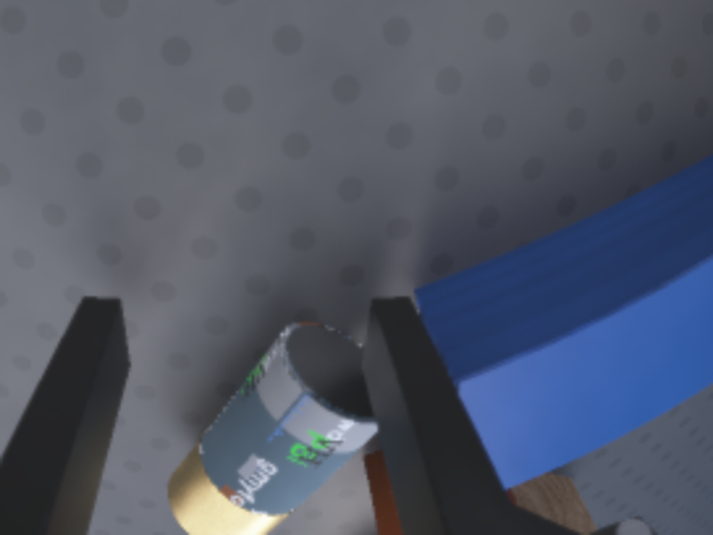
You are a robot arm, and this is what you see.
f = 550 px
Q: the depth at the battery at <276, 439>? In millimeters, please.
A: 95mm
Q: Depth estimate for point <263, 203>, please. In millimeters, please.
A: 96mm
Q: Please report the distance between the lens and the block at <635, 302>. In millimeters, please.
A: 89mm
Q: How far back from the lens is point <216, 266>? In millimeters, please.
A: 101mm
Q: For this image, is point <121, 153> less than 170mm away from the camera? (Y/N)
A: Y
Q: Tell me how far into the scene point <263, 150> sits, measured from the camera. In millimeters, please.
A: 91mm
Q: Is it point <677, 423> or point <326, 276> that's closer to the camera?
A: Point <326, 276>
